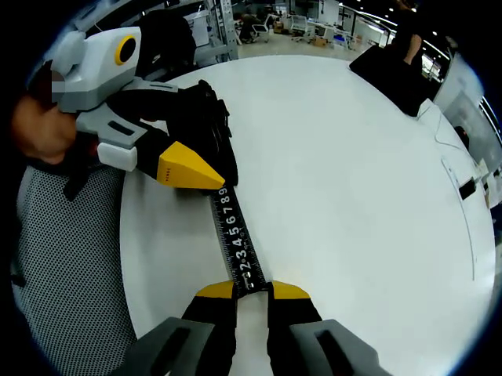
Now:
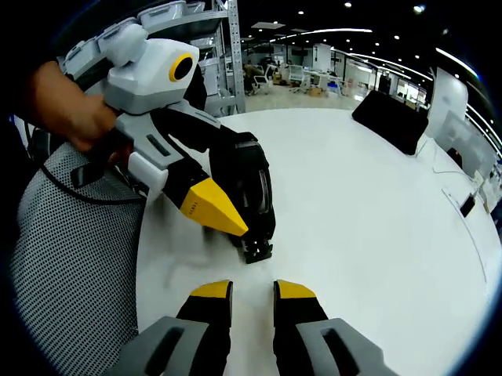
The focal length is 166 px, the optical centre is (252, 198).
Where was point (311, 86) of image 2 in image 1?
[316, 37]
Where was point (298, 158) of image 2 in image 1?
[280, 105]
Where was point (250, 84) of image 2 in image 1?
[248, 33]
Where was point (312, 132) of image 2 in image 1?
[302, 79]
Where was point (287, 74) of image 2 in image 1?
[289, 23]
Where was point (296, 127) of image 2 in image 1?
[284, 73]
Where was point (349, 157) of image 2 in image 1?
[340, 107]
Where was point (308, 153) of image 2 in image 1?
[293, 100]
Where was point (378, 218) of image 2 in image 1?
[363, 176]
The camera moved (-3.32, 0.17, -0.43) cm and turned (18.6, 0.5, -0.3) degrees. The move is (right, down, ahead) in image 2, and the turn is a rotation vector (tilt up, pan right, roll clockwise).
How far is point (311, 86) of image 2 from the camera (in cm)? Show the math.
Match in image 1: (316, 37)
Lens distortion: too large to triangulate
Depth by eye ≈ 320.8 cm
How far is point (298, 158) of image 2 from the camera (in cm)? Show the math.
Match in image 1: (280, 105)
Lens distortion: too large to triangulate
Depth by eye ≈ 25.4 cm
